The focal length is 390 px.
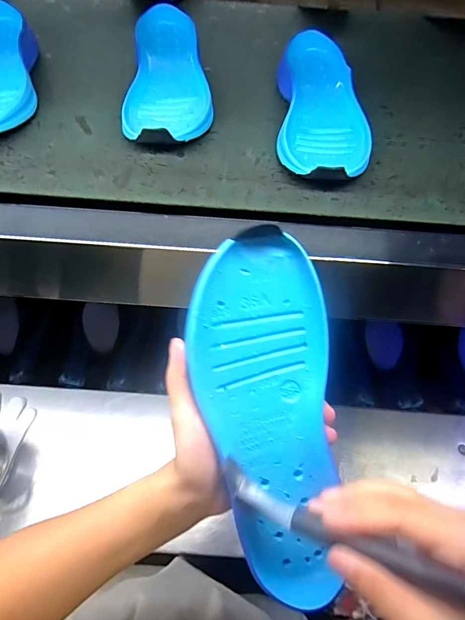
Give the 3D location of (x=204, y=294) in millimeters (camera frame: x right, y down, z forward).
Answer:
(-17, -10, 242)

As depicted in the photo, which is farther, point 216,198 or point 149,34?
point 149,34

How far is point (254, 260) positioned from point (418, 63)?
1.657ft

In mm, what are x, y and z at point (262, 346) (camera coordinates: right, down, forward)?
(20, 25, 262)

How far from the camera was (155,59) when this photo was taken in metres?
0.461

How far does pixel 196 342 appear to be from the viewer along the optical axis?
25.0 centimetres

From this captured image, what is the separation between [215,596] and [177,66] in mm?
607

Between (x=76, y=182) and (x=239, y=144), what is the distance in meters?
0.173

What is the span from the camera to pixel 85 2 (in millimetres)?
572

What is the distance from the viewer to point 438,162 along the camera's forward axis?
42.1cm

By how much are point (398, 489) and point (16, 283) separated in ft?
1.997

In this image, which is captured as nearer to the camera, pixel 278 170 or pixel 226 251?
pixel 226 251

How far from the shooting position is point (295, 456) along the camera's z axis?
0.269 m

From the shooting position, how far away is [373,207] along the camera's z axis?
377 mm

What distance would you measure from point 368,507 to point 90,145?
410 millimetres

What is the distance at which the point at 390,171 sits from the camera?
407 millimetres

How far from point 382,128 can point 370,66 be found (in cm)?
15.5

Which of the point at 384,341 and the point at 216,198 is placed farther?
the point at 384,341

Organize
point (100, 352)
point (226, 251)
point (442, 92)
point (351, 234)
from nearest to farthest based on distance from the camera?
point (226, 251) < point (351, 234) < point (442, 92) < point (100, 352)

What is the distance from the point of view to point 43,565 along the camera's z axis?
0.260 meters

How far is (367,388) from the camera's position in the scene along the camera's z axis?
0.752m

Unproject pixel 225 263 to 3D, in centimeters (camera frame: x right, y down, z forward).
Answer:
(-0.4, -2.9, 23.9)

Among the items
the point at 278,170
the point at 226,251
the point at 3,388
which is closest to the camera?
the point at 226,251
